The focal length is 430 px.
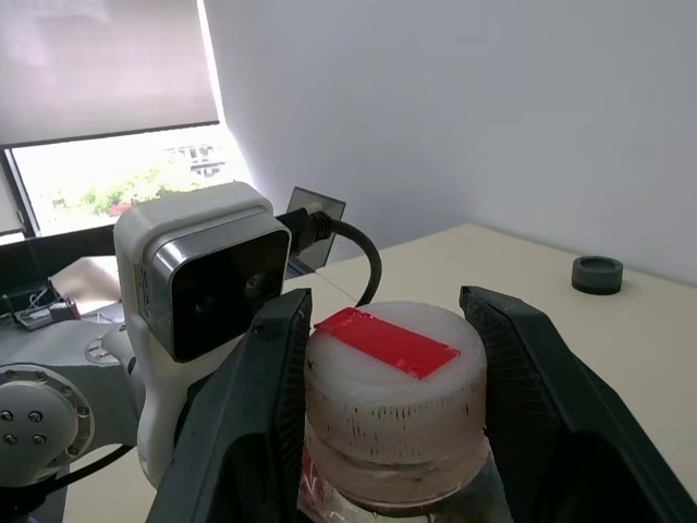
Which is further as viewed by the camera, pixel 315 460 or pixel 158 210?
pixel 158 210

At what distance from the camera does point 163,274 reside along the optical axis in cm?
10.4

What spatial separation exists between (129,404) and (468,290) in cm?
16.4

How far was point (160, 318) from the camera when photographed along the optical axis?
11.3 centimetres

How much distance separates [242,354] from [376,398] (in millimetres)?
25

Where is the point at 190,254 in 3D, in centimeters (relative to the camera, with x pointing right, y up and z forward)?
(-3.8, 0.2, 10.6)

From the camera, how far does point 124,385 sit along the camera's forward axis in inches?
7.41

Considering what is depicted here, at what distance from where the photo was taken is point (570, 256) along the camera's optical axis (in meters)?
0.661

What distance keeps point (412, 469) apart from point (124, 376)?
15.5 centimetres

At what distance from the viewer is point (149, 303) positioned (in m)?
0.113

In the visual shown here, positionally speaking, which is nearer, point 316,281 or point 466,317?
point 466,317

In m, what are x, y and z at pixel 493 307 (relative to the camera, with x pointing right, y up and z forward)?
(0.029, -0.009, 0.084)

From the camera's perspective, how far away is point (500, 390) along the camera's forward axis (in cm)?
7.7

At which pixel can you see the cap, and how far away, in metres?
(393, 420), 0.074 metres

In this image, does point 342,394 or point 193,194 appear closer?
point 342,394

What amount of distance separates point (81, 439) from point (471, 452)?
193 mm

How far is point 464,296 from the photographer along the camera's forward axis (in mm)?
107

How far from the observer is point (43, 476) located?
0.202 m
